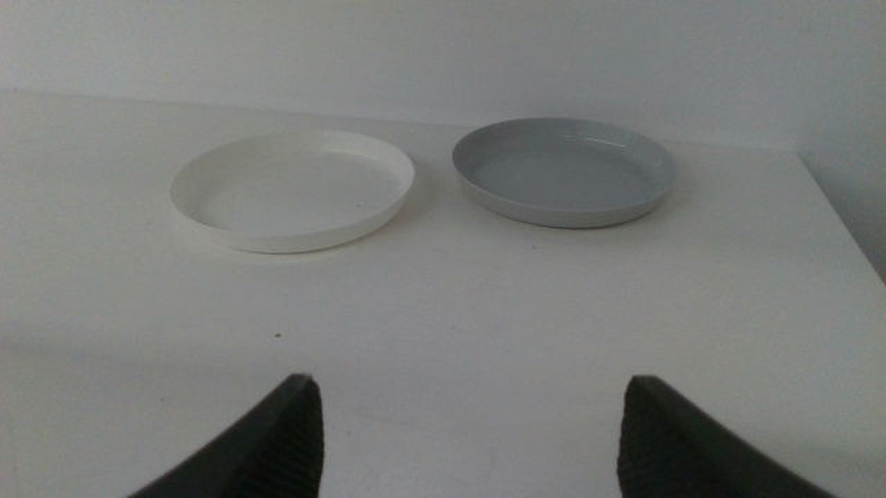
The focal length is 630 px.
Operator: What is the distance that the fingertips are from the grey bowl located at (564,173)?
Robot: 44 centimetres.
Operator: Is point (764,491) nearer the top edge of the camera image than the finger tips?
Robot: No.
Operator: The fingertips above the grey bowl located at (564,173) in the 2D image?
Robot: No.
